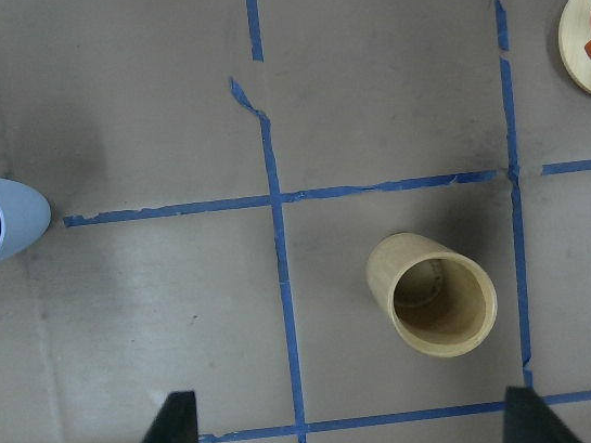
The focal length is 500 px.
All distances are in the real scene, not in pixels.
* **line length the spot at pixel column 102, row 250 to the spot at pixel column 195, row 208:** 0.102m
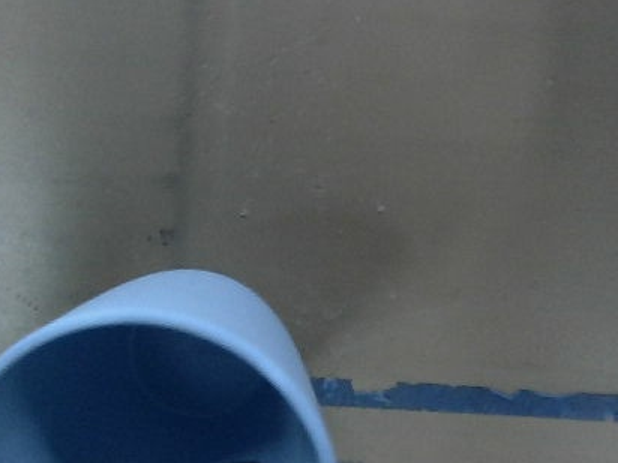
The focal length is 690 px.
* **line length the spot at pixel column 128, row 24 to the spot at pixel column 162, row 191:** 0.054m
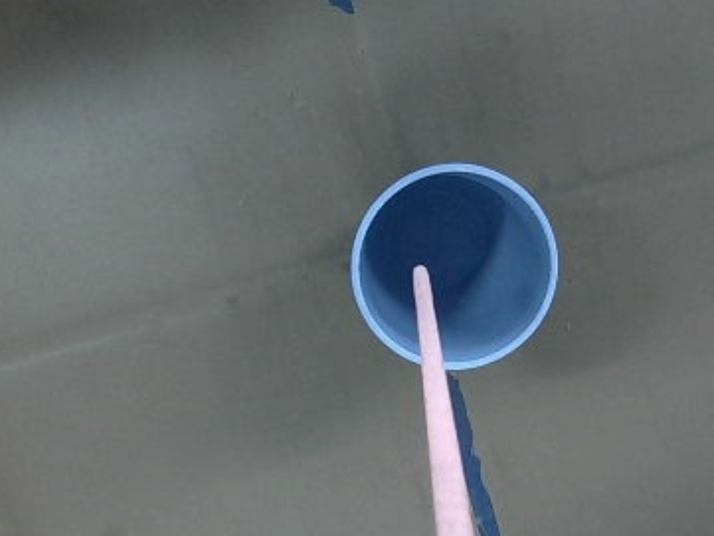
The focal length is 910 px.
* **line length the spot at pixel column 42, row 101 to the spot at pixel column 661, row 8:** 0.296m
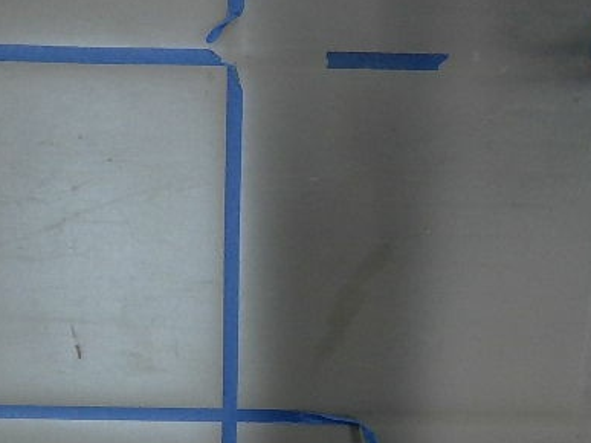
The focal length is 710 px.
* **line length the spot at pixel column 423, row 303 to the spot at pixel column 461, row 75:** 0.149m
